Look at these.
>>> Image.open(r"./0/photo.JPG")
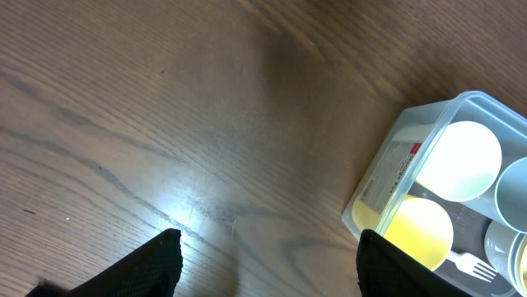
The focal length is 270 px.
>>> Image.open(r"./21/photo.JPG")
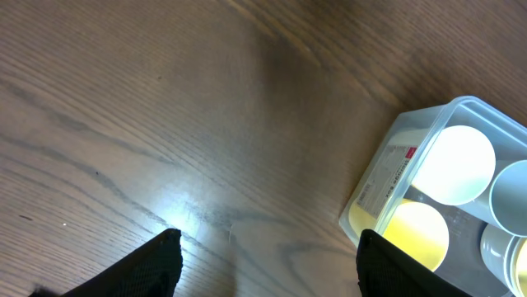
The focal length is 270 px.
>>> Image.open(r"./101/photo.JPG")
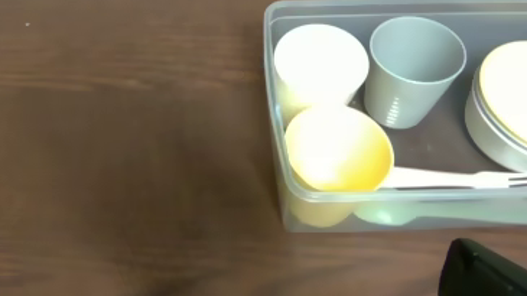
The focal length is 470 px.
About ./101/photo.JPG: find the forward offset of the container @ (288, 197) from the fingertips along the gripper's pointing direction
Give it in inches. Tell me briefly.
Roughly 7.5 inches.
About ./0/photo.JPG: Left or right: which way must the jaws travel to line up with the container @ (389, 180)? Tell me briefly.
Right, I think.
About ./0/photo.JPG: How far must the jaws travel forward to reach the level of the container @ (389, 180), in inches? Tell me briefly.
Approximately 6.1 inches.
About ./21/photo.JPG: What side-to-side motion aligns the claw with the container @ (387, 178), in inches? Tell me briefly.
4.8 inches to the right.
